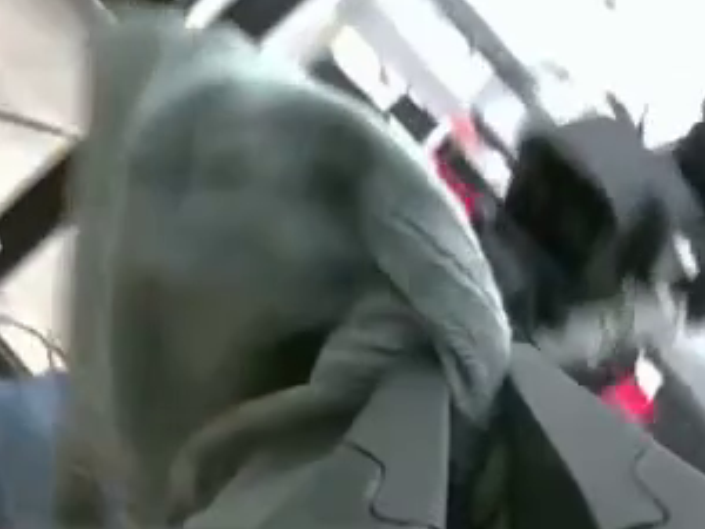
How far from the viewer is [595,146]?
9.55 inches

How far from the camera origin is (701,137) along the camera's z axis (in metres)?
0.269

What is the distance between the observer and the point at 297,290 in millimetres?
112

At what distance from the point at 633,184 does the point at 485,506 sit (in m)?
0.167

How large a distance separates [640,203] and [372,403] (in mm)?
174

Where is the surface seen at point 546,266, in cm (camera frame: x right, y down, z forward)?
(6.8, 0.1, 26.2)

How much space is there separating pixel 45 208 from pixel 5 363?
145 mm

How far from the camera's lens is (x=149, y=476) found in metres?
0.122

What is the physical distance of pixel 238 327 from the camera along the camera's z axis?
116 millimetres

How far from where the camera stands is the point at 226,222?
11.8cm

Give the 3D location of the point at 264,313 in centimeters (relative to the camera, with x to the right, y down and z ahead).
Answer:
(-1.3, 0.7, 11.4)

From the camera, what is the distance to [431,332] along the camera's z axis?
9.9 cm

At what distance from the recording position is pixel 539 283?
0.260 metres

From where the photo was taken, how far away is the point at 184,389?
0.120 metres

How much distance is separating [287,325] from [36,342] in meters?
0.663

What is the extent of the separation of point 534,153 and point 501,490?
7.04 inches

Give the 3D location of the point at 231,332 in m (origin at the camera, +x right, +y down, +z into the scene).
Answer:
(-0.018, 0.010, 0.116)
